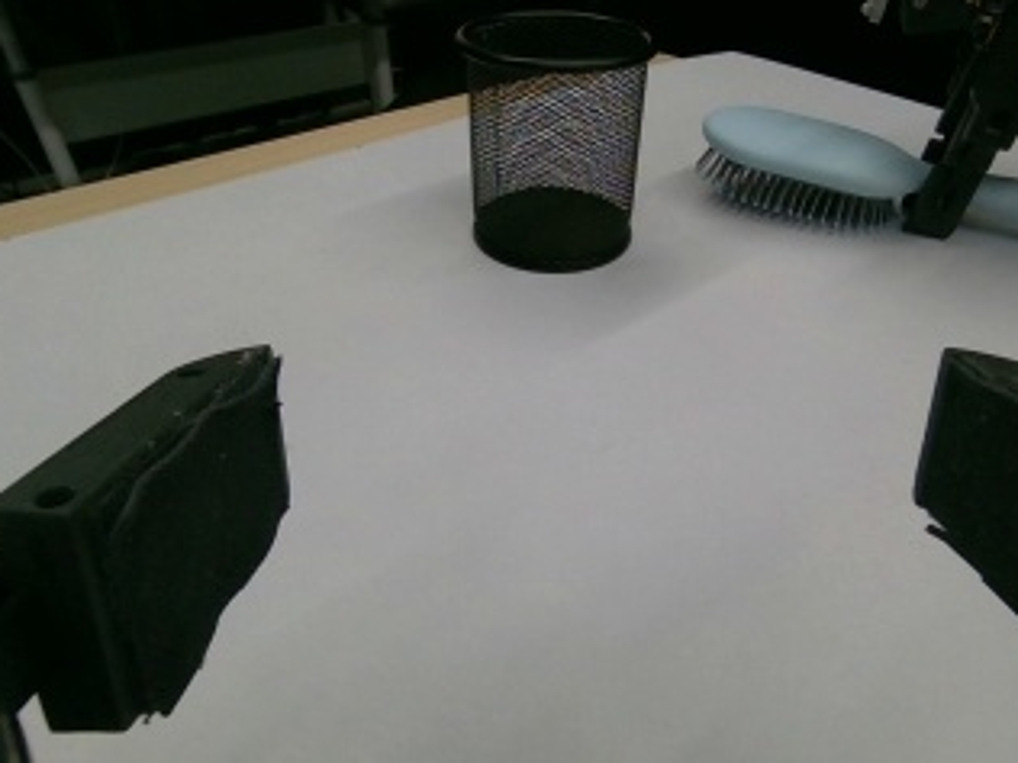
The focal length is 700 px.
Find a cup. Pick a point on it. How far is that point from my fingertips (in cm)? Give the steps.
Where the fingertips would meet: pixel (618, 389), depth: about 11.2 cm
Cup: pixel (555, 62), depth: about 27.8 cm
Ahead = object depth - fingertip depth = 27.8 - 11.2 = 16.6 cm
Right of the fingertips: about -1.0 cm
Down from the fingertips: about -12.7 cm
Distance = sqrt(ahead^2 + right^2 + down^2) = sqrt(16.6^2 + (-1.0)^2 + (-12.7)^2) = 20.9 cm
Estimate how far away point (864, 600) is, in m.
0.207
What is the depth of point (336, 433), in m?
0.254
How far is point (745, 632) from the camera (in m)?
0.198
